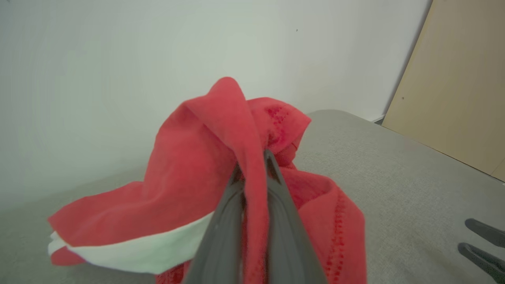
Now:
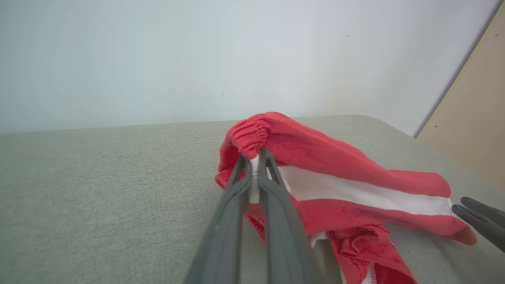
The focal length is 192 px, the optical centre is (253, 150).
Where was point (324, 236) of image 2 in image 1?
out of view
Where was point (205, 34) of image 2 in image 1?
[138, 59]
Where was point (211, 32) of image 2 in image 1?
[144, 56]
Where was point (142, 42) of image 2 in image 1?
[64, 81]
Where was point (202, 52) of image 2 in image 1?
[139, 78]
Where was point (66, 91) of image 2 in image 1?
out of view
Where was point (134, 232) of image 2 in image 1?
out of view
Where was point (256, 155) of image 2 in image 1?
moved
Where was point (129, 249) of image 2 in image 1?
out of view
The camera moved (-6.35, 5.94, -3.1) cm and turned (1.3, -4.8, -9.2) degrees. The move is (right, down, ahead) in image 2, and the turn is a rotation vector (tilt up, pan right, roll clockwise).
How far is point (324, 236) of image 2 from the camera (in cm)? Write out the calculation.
Same point in image 1: out of view, so can't triangulate
Depth ≈ 19.1 cm
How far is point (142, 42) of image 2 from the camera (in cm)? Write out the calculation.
Same point in image 1: (64, 81)
Lens distortion: too large to triangulate
Depth ≈ 41.1 cm
